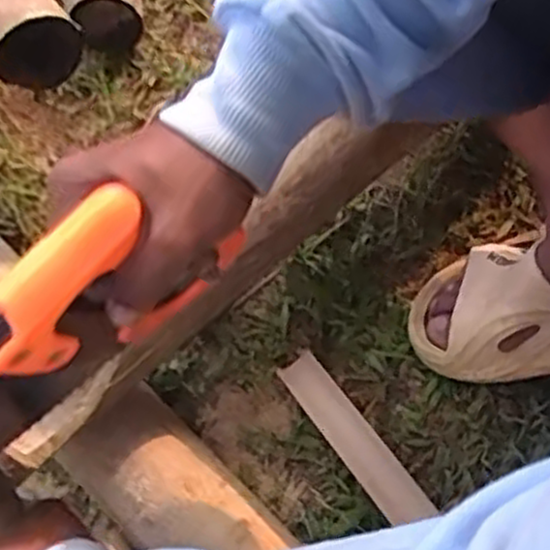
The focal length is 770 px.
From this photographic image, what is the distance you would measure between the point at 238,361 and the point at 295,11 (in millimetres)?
372

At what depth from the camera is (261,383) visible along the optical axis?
0.662 metres

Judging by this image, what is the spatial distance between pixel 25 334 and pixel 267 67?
0.163m

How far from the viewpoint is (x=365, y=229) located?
699 millimetres

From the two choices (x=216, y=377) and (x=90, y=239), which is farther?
(x=216, y=377)

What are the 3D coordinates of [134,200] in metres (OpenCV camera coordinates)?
(-0.061, -0.032, 0.355)

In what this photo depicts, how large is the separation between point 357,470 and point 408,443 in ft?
0.166

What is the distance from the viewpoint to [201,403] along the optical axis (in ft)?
2.187

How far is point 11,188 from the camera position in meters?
0.721

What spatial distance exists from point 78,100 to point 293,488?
16.33 inches

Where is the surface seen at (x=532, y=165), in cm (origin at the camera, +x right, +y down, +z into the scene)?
(18.4, -7.8, 54.1)

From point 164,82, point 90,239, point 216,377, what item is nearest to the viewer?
point 90,239

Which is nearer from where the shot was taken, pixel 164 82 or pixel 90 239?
pixel 90 239

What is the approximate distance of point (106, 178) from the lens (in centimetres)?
35.7

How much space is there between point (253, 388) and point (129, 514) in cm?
14.8

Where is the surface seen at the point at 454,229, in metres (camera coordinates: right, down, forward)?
(0.163, -0.041, 0.690)

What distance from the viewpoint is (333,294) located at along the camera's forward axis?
0.677 m

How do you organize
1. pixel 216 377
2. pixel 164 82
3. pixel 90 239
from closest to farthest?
pixel 90 239
pixel 216 377
pixel 164 82

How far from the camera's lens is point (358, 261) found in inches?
27.06

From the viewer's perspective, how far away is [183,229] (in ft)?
1.166

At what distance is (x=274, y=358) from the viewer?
2.193 feet

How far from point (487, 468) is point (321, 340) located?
0.578ft
